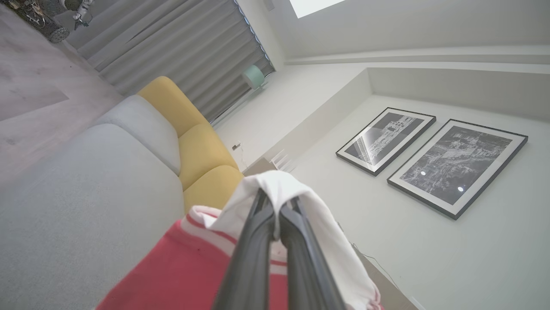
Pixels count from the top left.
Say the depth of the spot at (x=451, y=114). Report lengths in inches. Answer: 56.4 inches.
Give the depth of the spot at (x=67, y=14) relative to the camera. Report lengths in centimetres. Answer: 198.3 centimetres.
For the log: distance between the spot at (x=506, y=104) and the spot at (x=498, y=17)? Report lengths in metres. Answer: 0.511 metres.
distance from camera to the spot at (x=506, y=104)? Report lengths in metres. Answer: 1.169 metres.
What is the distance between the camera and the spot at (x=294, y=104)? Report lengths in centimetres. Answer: 223.2 centimetres.
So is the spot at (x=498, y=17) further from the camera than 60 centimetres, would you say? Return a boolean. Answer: True
